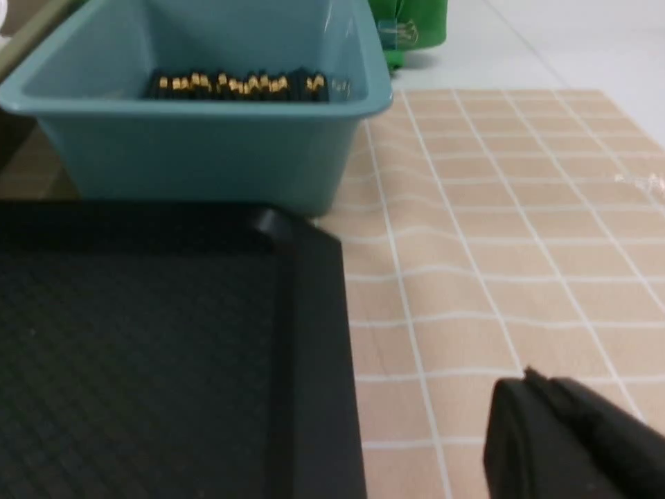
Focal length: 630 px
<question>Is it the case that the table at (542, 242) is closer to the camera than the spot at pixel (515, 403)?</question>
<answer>No.</answer>
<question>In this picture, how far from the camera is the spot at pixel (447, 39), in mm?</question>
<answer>The depth is 740 mm.</answer>
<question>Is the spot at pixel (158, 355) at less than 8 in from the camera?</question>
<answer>No.</answer>
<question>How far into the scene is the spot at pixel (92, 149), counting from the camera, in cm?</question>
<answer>About 36.6 cm.</answer>
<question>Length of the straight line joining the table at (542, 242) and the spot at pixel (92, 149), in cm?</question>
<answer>roughly 28.7 cm</answer>
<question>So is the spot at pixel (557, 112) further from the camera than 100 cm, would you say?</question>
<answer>No.</answer>
